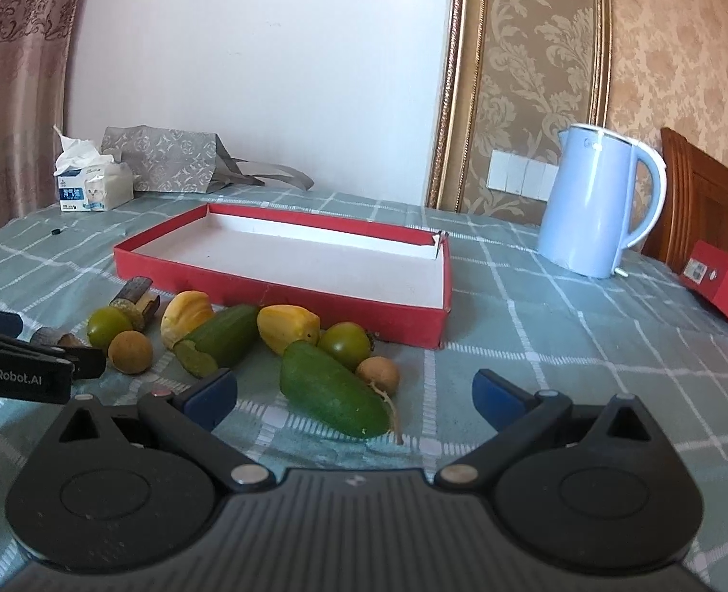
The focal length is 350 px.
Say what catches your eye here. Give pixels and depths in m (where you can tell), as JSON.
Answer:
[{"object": "light blue kettle", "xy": [600, 201], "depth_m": 0.448}, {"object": "longan", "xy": [376, 373], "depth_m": 0.207}, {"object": "green cucumber", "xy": [334, 395], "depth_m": 0.180}, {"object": "red box", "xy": [715, 278]}]

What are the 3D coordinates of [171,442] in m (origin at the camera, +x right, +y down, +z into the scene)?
(-0.042, 0.033, 0.065)

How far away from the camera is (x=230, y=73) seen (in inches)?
30.07

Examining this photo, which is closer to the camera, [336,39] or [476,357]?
[476,357]

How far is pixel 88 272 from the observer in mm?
297

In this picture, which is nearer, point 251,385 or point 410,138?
point 251,385

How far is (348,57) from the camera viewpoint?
73.2cm

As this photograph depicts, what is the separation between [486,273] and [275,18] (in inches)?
32.29

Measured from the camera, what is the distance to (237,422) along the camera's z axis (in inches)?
7.14

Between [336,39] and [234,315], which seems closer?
[234,315]

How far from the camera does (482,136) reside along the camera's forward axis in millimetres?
705

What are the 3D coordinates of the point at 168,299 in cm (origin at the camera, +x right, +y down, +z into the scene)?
(-17.3, 0.4, 28.3)

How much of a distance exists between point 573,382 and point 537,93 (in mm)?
693

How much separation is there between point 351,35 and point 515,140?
47.0 cm

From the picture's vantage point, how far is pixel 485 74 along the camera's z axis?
64.1 centimetres

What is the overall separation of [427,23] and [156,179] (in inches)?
28.21

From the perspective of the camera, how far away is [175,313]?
0.714ft

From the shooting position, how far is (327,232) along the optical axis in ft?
1.426
